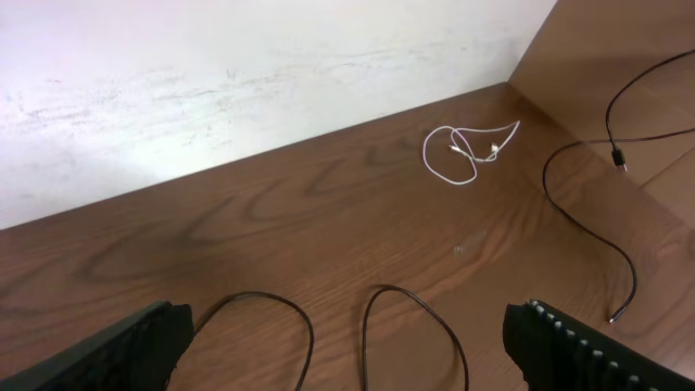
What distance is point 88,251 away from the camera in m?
0.431

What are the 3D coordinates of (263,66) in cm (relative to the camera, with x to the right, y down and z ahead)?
(-11.7, -17.3, 47.2)

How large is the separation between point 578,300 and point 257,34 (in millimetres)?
612

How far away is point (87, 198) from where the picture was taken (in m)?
0.463

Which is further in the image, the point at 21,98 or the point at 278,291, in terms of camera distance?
the point at 278,291

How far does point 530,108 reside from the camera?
0.899 meters

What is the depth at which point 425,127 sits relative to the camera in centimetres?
74.7

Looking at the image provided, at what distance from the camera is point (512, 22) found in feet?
2.485

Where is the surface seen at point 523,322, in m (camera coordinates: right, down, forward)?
(0.044, 0.032, 0.090)

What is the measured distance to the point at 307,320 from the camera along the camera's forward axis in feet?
1.433

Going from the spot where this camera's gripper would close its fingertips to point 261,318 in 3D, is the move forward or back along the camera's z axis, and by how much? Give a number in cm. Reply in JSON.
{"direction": "forward", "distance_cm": 33.4}

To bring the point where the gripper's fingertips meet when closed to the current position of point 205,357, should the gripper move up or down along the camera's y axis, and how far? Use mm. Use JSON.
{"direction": "down", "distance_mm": 146}

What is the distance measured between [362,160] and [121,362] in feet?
1.921

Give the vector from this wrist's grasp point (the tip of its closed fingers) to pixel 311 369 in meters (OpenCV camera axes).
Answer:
(-0.044, 0.168, 0.311)

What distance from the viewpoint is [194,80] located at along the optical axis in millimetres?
429

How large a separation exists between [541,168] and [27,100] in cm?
83.1

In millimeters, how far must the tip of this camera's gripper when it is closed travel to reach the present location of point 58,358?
61

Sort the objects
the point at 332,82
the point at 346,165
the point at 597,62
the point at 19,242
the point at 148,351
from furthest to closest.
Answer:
the point at 597,62 > the point at 346,165 > the point at 332,82 > the point at 19,242 > the point at 148,351

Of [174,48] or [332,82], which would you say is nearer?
[174,48]

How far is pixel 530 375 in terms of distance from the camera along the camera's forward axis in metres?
0.086

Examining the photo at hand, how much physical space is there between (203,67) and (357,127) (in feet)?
1.090

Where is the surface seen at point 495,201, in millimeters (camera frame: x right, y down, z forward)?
(270, 11, 654)

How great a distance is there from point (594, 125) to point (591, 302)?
0.471 m

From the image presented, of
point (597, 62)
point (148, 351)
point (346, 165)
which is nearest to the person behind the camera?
point (148, 351)

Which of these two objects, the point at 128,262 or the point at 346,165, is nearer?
the point at 128,262

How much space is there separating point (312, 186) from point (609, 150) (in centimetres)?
71.7

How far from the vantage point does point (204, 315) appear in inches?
16.39
